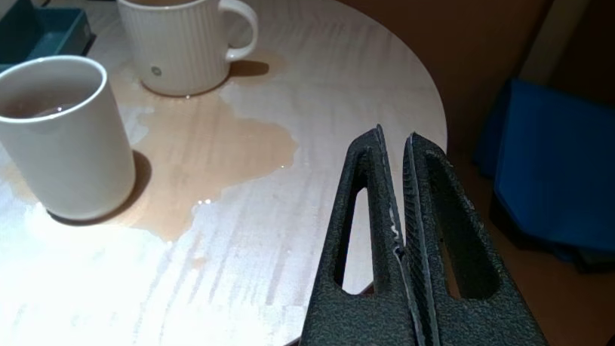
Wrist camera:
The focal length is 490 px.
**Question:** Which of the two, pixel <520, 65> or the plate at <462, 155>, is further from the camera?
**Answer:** Not in this picture.

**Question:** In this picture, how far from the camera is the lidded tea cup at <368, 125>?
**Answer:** Not found.

